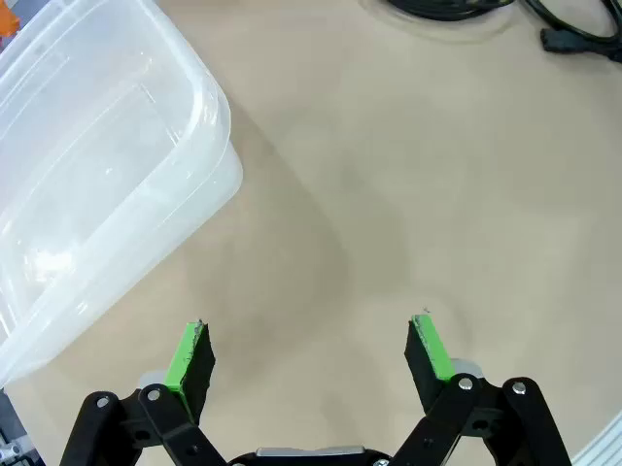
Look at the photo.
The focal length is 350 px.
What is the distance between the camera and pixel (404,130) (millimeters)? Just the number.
243
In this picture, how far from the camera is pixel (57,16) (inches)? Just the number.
6.9
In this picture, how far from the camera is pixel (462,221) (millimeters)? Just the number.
233
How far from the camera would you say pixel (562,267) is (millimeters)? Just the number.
220
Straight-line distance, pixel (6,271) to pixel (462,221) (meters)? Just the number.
0.429
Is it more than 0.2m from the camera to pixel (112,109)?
yep
